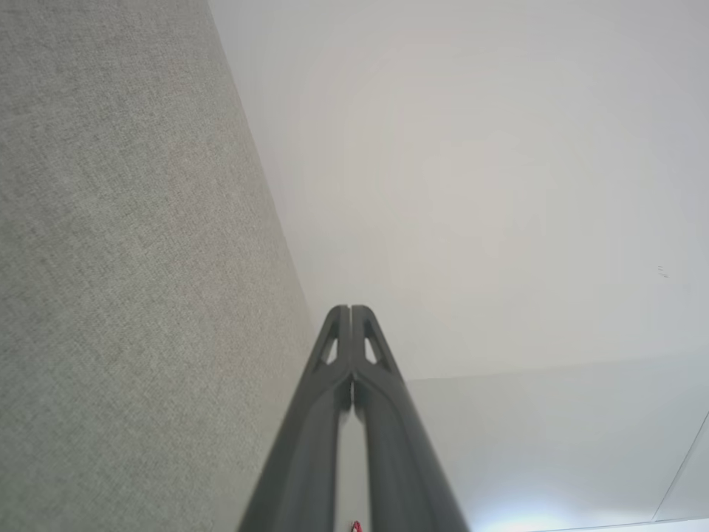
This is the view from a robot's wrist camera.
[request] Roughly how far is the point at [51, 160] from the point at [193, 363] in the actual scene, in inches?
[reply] Looks like 5.2 in.
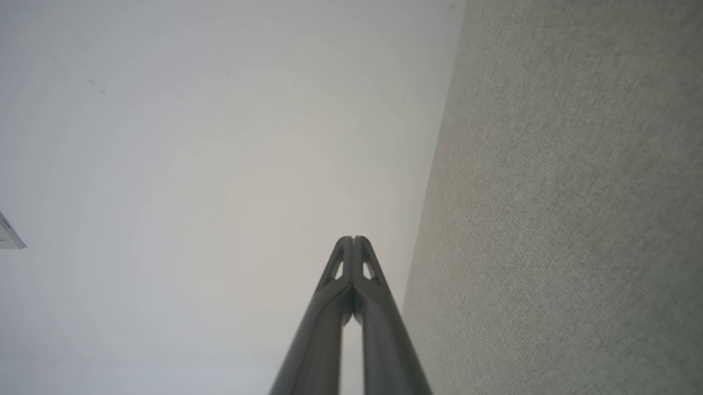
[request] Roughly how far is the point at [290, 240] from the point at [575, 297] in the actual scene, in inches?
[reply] Looks like 22.0 in.
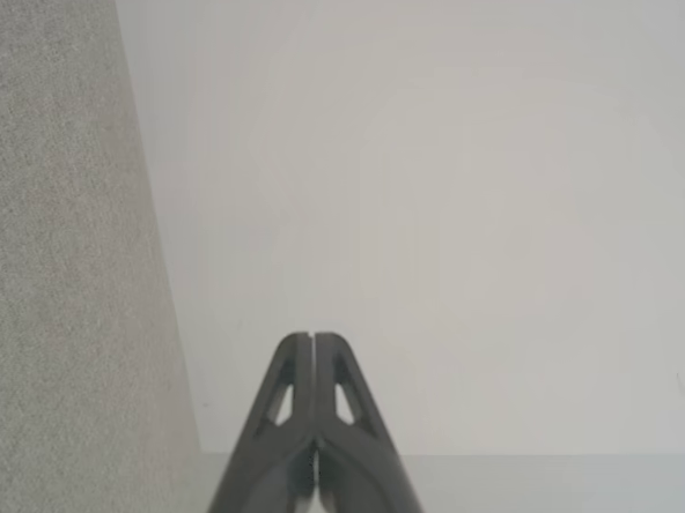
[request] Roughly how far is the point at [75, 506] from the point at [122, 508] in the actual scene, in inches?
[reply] Looks like 2.6 in.
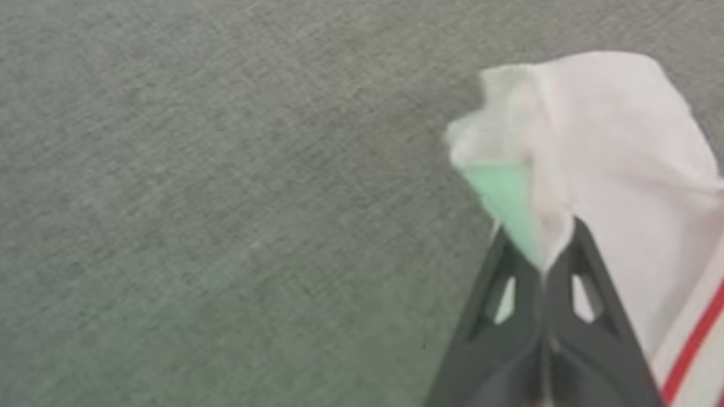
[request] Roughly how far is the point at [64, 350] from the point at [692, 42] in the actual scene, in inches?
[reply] Looks like 7.1 in.
